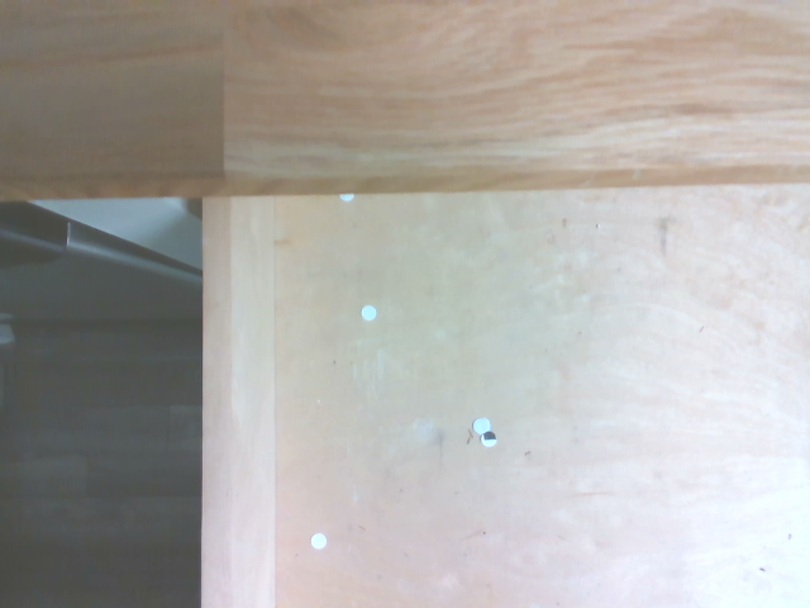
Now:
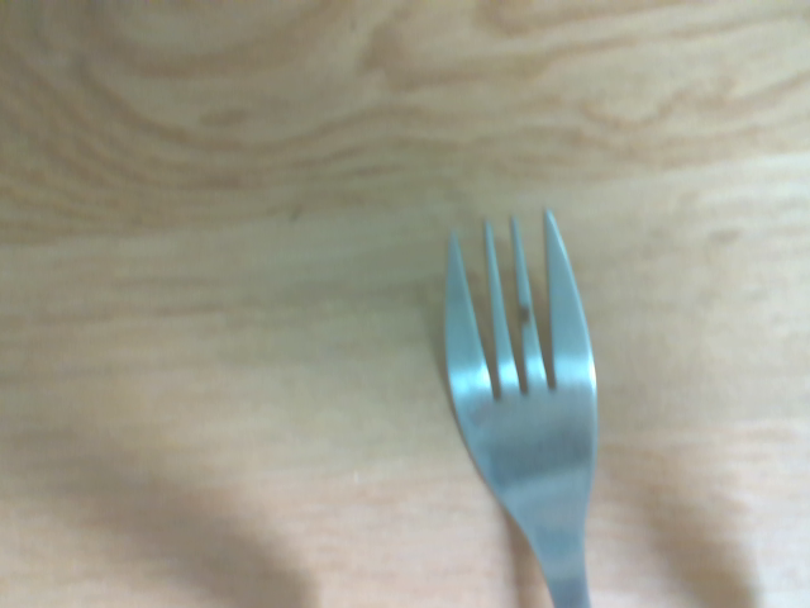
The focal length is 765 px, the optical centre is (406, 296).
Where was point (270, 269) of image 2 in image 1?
out of view
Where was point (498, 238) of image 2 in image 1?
out of view
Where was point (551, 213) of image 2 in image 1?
out of view
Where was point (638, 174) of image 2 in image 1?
out of view
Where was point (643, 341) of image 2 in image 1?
out of view
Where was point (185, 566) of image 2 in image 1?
out of view
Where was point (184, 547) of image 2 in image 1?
out of view
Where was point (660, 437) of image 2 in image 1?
out of view
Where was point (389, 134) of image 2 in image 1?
out of view
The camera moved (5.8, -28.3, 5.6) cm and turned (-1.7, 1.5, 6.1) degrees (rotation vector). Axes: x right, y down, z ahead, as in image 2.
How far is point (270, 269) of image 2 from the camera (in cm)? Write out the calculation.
Same point in image 1: out of view, so can't triangulate
Depth: about 15.1 cm
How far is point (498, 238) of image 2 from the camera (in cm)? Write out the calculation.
Same point in image 1: out of view, so can't triangulate
Depth: about 15.0 cm
